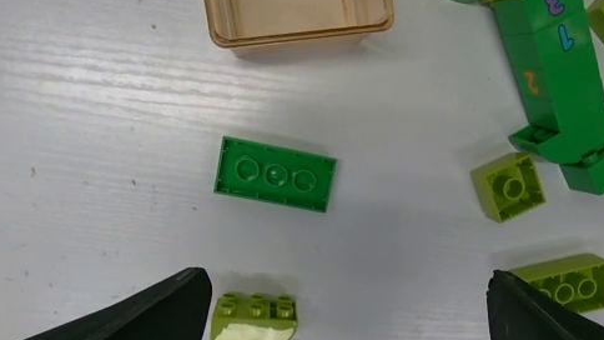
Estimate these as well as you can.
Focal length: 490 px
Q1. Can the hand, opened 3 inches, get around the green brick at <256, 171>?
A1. yes

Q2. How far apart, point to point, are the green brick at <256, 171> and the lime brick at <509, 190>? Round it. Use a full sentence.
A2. The Euclidean distance from the green brick at <256, 171> to the lime brick at <509, 190> measures 6 inches.

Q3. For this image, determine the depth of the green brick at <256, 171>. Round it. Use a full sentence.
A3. The green brick at <256, 171> appears at a camera distance of 11 inches.

